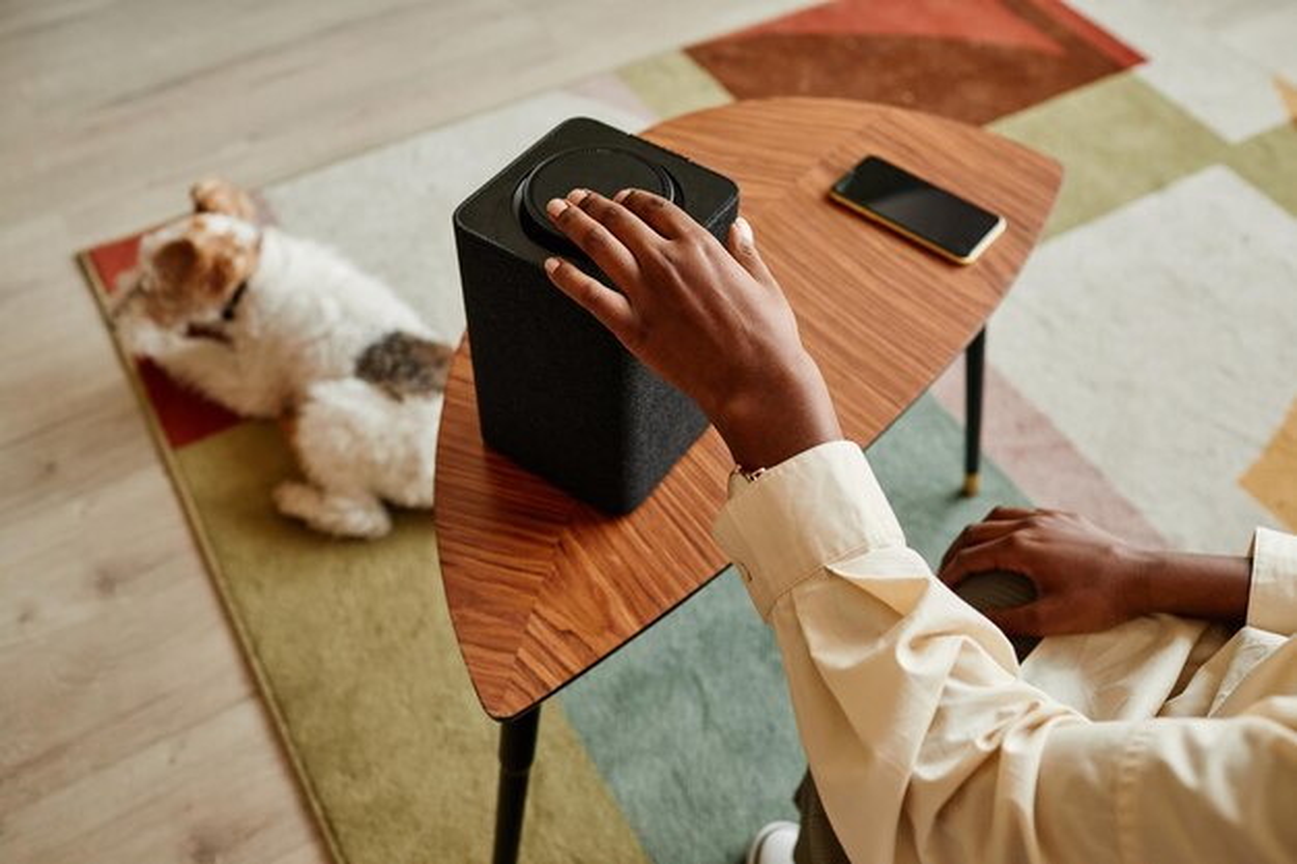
Relative to the black smart speaker at pixel (554, 338), pixel (730, 48) is further back by 112 centimeters.
Relative to the black smartphone at pixel (918, 210), the wire fox terrier dog at pixel (295, 355) is further back by 31 centimeters.
Relative to pixel (753, 494), pixel (349, 461) is further back by 58 centimeters.
The image puts pixel (340, 367) at a depth of 156 centimeters.
The actual distance between pixel (753, 494) and the black smart speaker at pixel (554, 338) is close to 17 centimeters.
The distance of the wire fox terrier dog at pixel (295, 355) from the black smartphone at pixel (918, 210) is about 66 centimeters.
Pixel (730, 48) and pixel (340, 367) are 82 centimeters apart.
